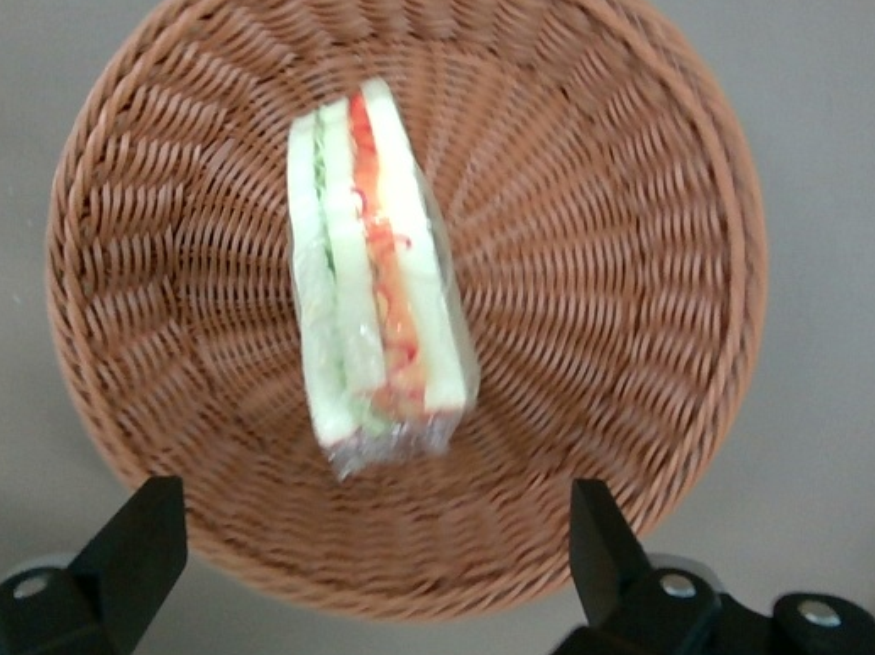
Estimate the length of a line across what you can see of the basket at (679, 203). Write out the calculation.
Real size: about 28.8 cm
Edges: (146, 19), (670, 508)
Size in the image = sqrt((670 - 146)^2 + (508 - 19)^2) = 717 px
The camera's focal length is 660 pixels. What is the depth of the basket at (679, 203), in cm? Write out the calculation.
Depth = focal length * real size / size in the image = 660 * 28.8 / 717 = 26.5 cm
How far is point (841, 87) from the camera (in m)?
0.307
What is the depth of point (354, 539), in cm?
30.7
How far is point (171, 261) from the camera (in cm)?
30.5
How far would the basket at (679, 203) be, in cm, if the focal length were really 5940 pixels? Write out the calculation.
Depth = focal length * real size / size in the image = 5940 * 28.8 / 717 = 238.6 cm
